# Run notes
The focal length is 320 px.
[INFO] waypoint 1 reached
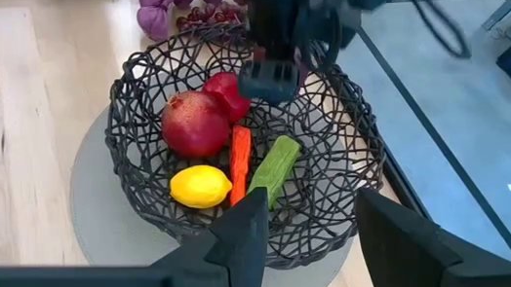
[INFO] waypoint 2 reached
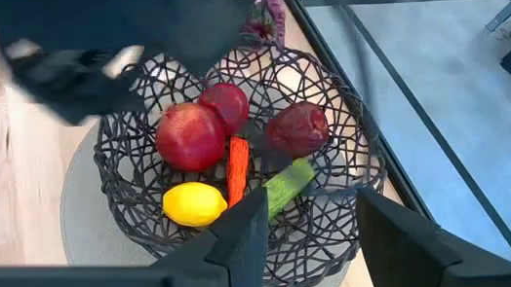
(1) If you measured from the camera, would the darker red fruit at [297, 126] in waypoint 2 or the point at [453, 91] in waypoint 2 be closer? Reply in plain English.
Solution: I'd say the darker red fruit at [297, 126] in waypoint 2.
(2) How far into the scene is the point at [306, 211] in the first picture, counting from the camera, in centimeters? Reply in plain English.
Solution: 42.6 centimeters or so.
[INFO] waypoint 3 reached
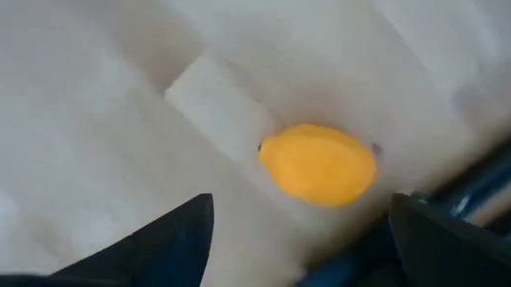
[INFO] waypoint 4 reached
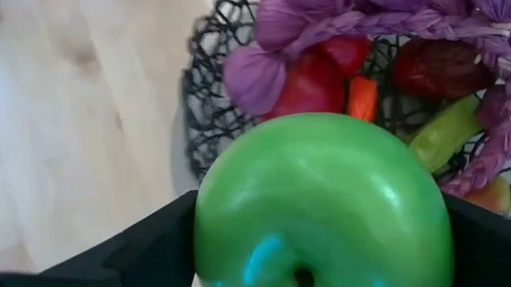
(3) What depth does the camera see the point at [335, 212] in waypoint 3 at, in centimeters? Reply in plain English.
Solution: The point at [335, 212] in waypoint 3 sits about 23.4 centimeters away.
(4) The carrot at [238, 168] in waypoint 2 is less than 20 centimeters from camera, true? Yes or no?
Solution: No
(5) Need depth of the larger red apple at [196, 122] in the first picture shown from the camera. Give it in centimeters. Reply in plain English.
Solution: 37.0 centimeters, roughly.
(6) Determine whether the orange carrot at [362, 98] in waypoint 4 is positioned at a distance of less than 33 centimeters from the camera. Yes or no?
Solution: Yes
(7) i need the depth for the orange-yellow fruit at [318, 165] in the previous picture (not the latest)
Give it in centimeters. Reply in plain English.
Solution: 18.0 centimeters or so.
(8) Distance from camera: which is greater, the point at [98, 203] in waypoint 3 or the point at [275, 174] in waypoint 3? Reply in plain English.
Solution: I think the point at [98, 203] in waypoint 3.
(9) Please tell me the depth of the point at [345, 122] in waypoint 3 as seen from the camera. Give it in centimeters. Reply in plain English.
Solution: 21.2 centimeters from the camera.
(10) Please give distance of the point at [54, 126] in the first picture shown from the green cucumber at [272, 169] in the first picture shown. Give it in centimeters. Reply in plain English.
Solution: ~28.3 centimeters
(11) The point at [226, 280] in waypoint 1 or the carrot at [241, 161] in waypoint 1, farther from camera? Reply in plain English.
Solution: The carrot at [241, 161] in waypoint 1, by depth.
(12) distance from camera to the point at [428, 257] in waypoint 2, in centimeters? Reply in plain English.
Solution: The camera is 5.8 centimeters from the point at [428, 257] in waypoint 2.
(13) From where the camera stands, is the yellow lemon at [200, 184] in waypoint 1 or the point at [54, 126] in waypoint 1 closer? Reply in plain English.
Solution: That would be the yellow lemon at [200, 184] in waypoint 1.
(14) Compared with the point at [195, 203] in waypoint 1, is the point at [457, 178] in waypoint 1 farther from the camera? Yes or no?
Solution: Yes
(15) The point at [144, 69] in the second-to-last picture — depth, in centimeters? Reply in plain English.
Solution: 20.9 centimeters, roughly.
